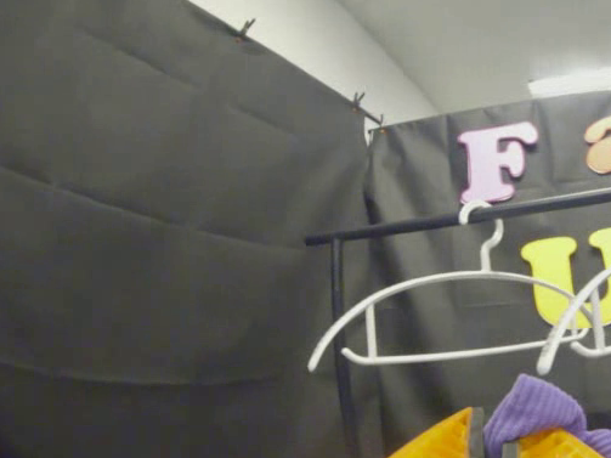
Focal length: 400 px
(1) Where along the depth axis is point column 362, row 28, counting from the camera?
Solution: The distance from the camera to point column 362, row 28 is 2.17 meters.
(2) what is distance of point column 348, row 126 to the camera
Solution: The z-distance from the camera to point column 348, row 126 is 1.43 meters.
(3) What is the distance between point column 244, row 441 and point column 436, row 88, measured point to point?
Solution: The straight-line distance between point column 244, row 441 and point column 436, row 88 is 3.03 meters.
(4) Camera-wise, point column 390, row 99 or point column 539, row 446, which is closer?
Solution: From the camera's viewpoint, the closer of point column 390, row 99 and point column 539, row 446 is point column 539, row 446.
